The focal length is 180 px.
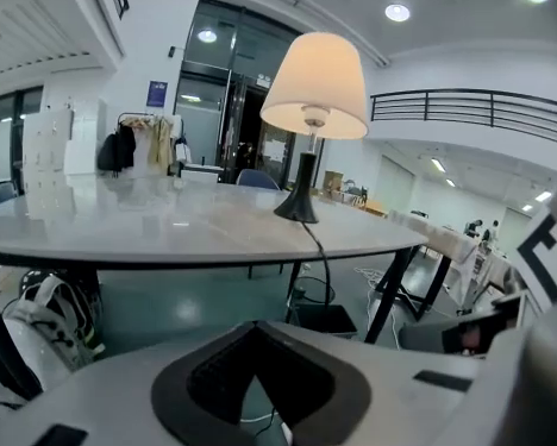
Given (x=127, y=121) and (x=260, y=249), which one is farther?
(x=127, y=121)

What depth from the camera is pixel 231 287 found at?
3.972ft

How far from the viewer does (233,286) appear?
123.4 centimetres

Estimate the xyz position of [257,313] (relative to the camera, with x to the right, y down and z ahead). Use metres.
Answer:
(-0.116, 0.553, 1.022)

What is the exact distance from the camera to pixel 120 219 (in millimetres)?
189

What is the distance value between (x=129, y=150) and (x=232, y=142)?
1811mm

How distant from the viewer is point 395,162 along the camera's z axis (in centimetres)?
491.2

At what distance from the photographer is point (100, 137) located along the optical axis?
1842 millimetres

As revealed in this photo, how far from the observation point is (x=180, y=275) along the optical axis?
1.18 meters

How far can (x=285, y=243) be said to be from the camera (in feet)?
0.75

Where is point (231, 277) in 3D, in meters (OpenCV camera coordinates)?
(-0.357, 0.425, 1.322)

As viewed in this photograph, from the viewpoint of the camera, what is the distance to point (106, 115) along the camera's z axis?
6.211 ft

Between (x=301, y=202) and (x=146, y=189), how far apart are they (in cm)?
39.6

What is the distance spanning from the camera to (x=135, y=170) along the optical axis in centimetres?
234.2

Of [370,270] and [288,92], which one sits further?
[370,270]

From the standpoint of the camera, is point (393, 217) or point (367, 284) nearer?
point (393, 217)

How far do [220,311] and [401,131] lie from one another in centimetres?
524.1

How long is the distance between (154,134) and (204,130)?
96.8cm

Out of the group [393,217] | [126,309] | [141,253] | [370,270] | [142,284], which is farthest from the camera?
[370,270]

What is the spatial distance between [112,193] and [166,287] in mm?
944

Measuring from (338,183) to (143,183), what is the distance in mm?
4273

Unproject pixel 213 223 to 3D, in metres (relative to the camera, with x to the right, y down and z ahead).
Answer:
(-0.092, -0.001, 0.248)

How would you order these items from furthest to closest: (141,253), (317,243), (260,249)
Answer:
(317,243) > (260,249) > (141,253)
